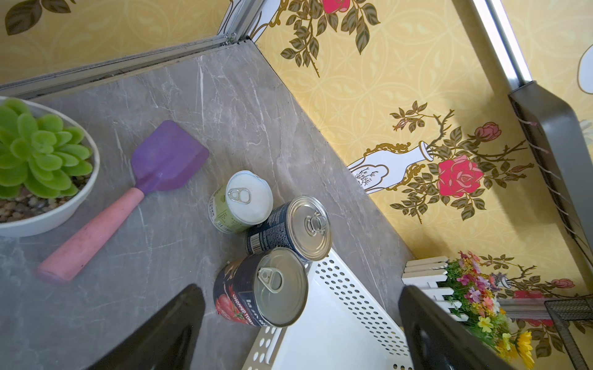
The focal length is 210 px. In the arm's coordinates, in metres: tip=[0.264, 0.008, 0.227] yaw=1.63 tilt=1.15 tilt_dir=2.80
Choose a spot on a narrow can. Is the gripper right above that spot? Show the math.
Narrow can: at (262, 284)
Going straight down, the gripper lands at: (170, 304)
Offset right in the image ≈ 0.057 m
Offset up in the image ≈ 0.016 m
Image right, in the arm's axes = (cos(yaw), sin(yaw)) = (cos(1.63), sin(1.63)) = (-0.059, 0.998)
Image up, in the arm's axes = (-sin(yaw), cos(yaw)) = (-0.998, -0.059)
Move = offset right · image right + offset up · image up = 0.057 · (-0.059, 0.998) + 0.016 · (-0.998, -0.059) = (-0.019, 0.056) m
Goal = tip + move = (0.264, 0.008) + (-0.019, 0.056) = (0.245, 0.064) m
Distance to move = √((-0.019)² + 0.056²) = 0.059 m
Lined up (within 0.02 m)? 0.059 ≥ 0.02, so no
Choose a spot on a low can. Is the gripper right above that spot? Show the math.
Low can: at (241, 202)
Going straight down, the gripper lands at: (170, 304)
Offset right in the image ≈ 0.043 m
Offset up in the image ≈ 0.115 m
Image right, in the arm's axes = (cos(yaw), sin(yaw)) = (cos(1.63), sin(1.63)) = (-0.059, 0.998)
Image up, in the arm's axes = (-sin(yaw), cos(yaw)) = (-0.998, -0.059)
Move = offset right · image right + offset up · image up = 0.043 · (-0.059, 0.998) + 0.115 · (-0.998, -0.059) = (-0.117, 0.036) m
Goal = tip + move = (0.264, 0.008) + (-0.117, 0.036) = (0.147, 0.044) m
Distance to move = √((-0.117)² + 0.036²) = 0.122 m
Lined up (within 0.02 m)? 0.122 ≥ 0.02, so no
